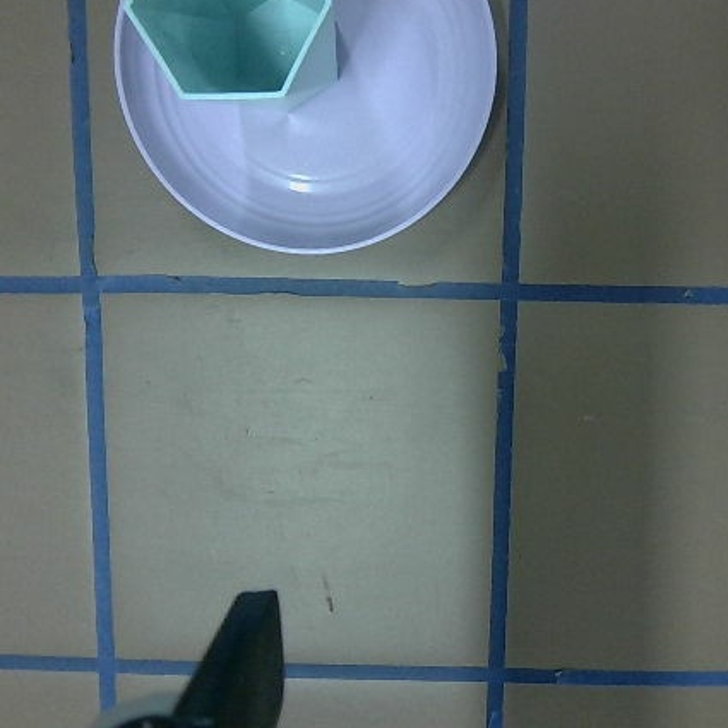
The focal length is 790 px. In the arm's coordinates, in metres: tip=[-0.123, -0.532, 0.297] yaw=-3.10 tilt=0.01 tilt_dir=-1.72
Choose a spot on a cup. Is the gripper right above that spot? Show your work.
Cup: pixel (230, 0)
Going straight down, the gripper lands at: (481, 365)
Gap right in the picture: about -0.125 m
Gap up in the picture: about 0.198 m
Picture right, in the arm's axes = (cos(yaw), sin(yaw)) = (cos(-3.10), sin(-3.10)) = (-0.999, -0.042)
Picture up, in the arm's axes = (-sin(yaw), cos(yaw)) = (0.042, -0.999)
Move = gap right * picture right + gap up * picture up = -0.125 * (-0.999, -0.042) + 0.198 * (0.042, -0.999) = (0.133, -0.193) m
Target = tip + move = (-0.123, -0.532) + (0.133, -0.193) = (0.010, -0.725) m
Distance to move = sqrt(0.133^2 + (-0.193)^2) = 0.234 m
Lined up (within 0.02 m)? 0.234 >= 0.02, so no
